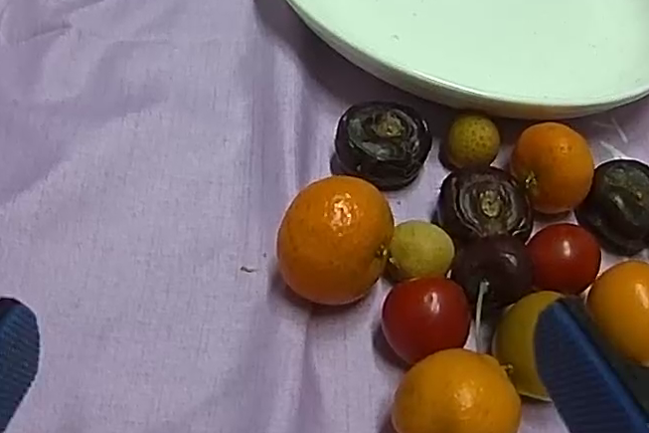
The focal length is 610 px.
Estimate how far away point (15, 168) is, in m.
0.249
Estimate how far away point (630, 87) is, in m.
0.274
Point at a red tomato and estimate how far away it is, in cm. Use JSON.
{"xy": [423, 315], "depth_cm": 19.1}
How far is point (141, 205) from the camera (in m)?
0.242
